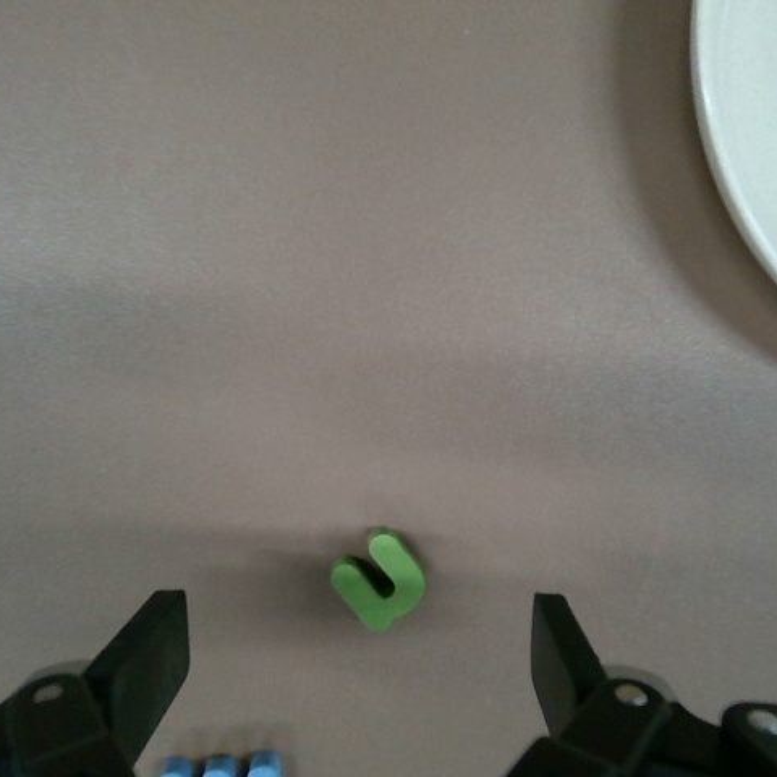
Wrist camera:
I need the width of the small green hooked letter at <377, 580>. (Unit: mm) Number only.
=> 25
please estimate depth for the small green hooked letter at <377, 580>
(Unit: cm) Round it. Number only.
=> 19
